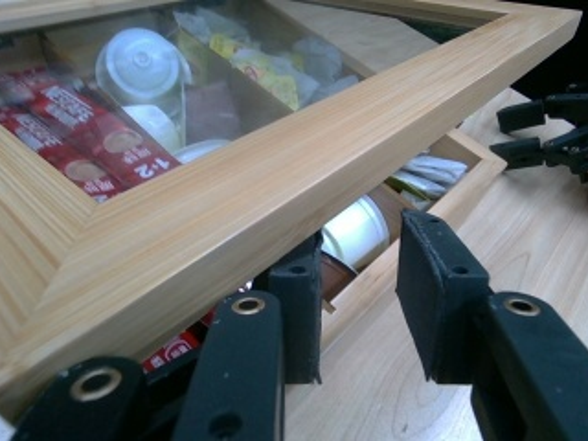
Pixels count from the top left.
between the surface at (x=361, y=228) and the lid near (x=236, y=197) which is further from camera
Seen from the camera, of the surface at (x=361, y=228) and the lid near (x=236, y=197) the further one is the surface at (x=361, y=228).

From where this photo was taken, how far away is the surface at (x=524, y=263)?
From where the picture was taken, the surface at (x=524, y=263) is about 276 millimetres away.

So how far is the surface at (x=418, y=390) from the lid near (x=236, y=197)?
In the real scene, the surface at (x=418, y=390) and the lid near (x=236, y=197) are separated by 173 millimetres, point to point.

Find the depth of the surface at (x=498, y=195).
The surface at (x=498, y=195) appears at a camera distance of 318 millimetres.

